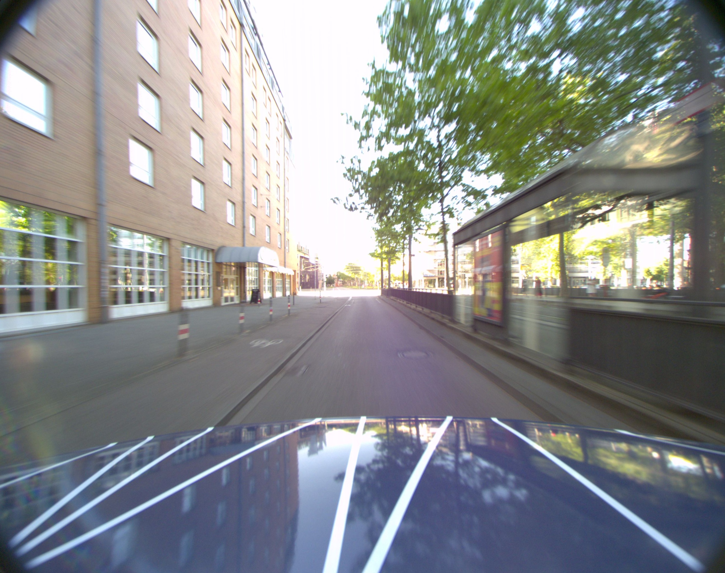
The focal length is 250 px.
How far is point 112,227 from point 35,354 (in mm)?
5975

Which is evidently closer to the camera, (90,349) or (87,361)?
(87,361)

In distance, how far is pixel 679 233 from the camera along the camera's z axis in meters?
28.1

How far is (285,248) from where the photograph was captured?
106 ft

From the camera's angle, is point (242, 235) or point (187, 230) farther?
point (242, 235)

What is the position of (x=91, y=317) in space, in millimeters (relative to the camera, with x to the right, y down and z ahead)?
(-9661, 1003, 9043)

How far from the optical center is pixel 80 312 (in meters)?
8.84

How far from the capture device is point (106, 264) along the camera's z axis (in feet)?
31.4

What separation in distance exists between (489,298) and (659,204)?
2.65 meters

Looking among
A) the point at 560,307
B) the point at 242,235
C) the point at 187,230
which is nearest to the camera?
the point at 187,230

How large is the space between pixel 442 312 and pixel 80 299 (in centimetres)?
1244

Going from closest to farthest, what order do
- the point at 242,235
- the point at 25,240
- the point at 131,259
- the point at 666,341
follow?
the point at 666,341 → the point at 25,240 → the point at 131,259 → the point at 242,235

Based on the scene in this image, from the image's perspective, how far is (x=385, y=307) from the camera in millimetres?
16983

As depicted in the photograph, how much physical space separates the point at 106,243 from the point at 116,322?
3051mm

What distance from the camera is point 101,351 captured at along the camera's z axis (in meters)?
6.06

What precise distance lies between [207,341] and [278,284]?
23475 mm

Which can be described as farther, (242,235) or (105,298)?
(242,235)

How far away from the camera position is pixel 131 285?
1078cm

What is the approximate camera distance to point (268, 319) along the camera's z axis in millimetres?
12038

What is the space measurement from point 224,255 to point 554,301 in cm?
2156

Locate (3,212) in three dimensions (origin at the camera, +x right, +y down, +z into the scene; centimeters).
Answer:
(-986, -209, 697)

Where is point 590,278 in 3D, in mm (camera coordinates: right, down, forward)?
(15743, -744, 17712)

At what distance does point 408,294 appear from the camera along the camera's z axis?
48.4ft
